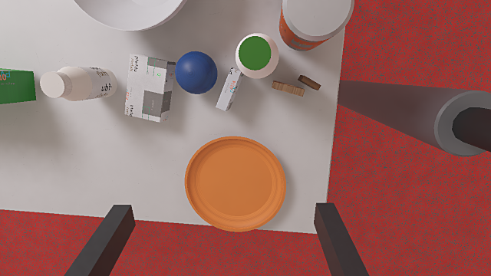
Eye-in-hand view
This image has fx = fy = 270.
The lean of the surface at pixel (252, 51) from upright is 90 deg.
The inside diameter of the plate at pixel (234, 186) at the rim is 149 millimetres.
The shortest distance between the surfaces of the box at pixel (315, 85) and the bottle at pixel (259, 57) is 35 millimetres.
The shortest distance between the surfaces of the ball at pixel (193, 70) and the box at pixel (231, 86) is 14 millimetres.
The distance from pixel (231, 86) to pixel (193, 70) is 51 millimetres.
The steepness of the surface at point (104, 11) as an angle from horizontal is 61 deg.
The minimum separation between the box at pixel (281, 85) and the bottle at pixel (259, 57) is 9 millimetres.
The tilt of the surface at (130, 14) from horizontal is 47 deg.
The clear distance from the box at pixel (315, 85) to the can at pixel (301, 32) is 32 millimetres.
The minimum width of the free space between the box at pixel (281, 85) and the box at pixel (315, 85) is 7 millimetres.
